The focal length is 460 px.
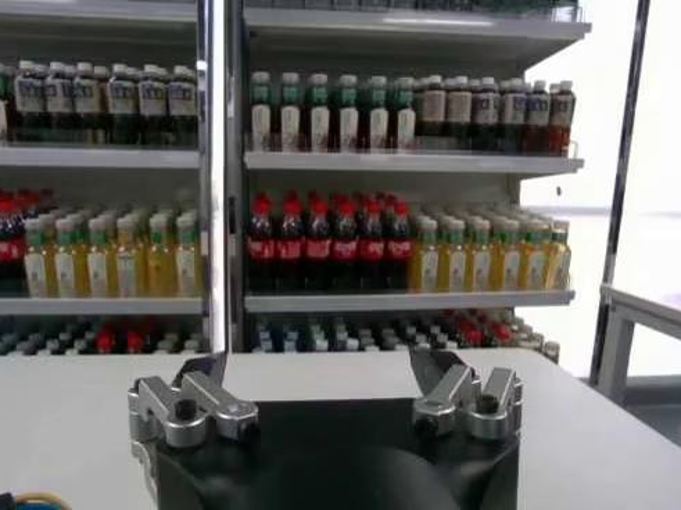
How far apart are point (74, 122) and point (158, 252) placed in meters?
0.38

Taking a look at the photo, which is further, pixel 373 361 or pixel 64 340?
pixel 64 340

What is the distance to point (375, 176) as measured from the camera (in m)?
1.50

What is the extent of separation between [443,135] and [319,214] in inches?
15.27

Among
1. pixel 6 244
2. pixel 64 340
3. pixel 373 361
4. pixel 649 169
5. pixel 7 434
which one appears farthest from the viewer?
pixel 649 169

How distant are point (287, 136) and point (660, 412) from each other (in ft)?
6.74

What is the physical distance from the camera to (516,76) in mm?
1538

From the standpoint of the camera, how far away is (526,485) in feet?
1.31

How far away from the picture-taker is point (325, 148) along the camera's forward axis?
117.2cm

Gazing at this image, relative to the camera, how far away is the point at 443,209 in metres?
1.43

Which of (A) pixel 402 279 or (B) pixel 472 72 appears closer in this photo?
(A) pixel 402 279

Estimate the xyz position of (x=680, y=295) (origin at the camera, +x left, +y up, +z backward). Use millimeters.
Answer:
(-756, -92, -1070)

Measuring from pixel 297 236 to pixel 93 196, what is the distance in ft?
2.24

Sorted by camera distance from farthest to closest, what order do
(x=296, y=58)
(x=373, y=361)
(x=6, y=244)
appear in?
(x=296, y=58)
(x=6, y=244)
(x=373, y=361)

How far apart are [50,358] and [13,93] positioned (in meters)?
0.81

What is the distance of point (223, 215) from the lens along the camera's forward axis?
1004 millimetres

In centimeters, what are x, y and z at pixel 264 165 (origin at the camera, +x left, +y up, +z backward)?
(18.9, 21.8, -112.0)

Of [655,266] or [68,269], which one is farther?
[655,266]

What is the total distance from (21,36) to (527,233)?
1.48 m

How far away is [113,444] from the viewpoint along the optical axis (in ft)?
1.37

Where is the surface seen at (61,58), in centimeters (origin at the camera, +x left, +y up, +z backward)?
(81.1, 57.0, -128.2)

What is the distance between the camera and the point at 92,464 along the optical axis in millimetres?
387

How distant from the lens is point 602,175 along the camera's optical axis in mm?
1843
